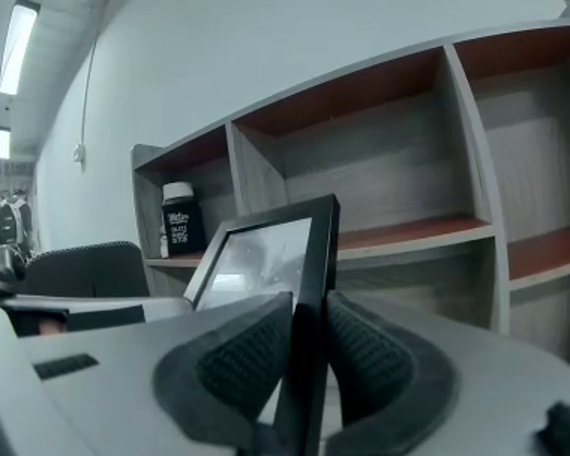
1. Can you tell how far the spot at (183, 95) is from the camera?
around 54.6 cm
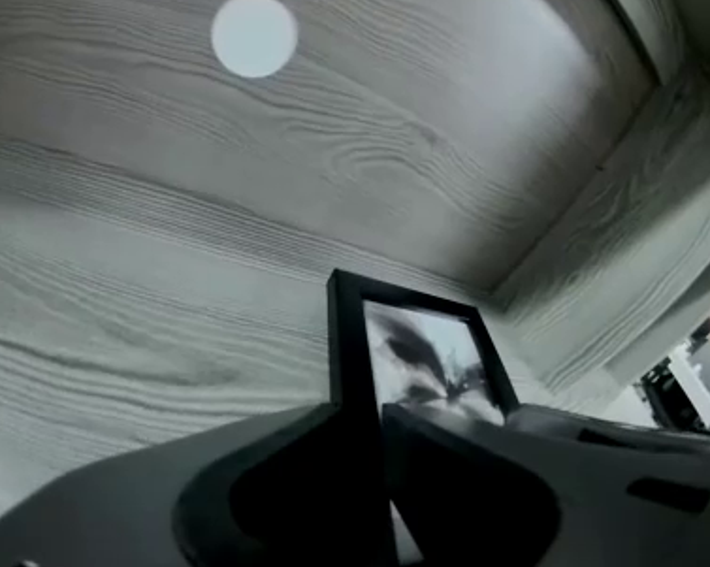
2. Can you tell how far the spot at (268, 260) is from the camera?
around 16.9 cm
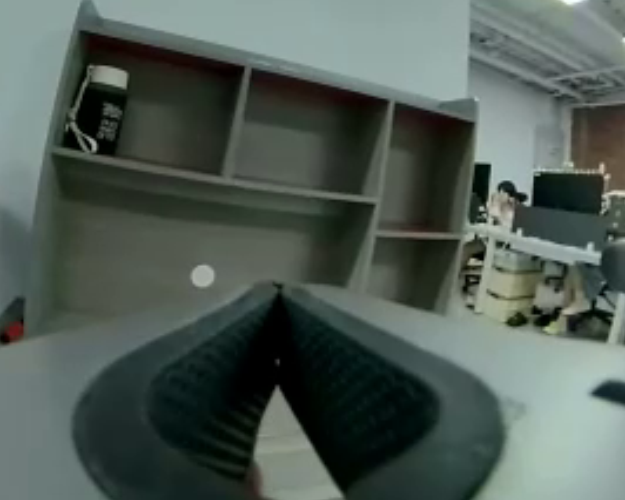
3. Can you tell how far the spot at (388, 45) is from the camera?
around 78.6 cm
